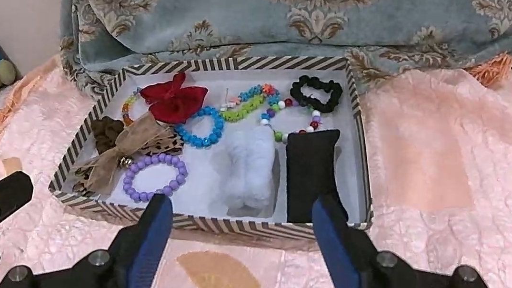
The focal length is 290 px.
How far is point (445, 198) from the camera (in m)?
0.23
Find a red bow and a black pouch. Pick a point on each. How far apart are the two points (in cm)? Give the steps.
Red bow: pixel (174, 95), depth ~ 36.9 cm
Black pouch: pixel (310, 175), depth ~ 24.6 cm
Difference across the image ~ 16.8 cm
Depth difference = 36.9 - 24.6 = 12.3 cm
Straight-line distance = sqrt(difference across the image**2 + depth difference**2) = sqrt(16.8**2 + 12.3**2) = 20.8 cm
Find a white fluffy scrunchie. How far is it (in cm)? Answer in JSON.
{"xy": [250, 171], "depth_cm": 25.1}
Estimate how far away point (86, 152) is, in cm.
33.5
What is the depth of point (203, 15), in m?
0.41
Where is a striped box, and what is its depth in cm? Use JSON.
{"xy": [205, 223], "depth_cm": 23.2}
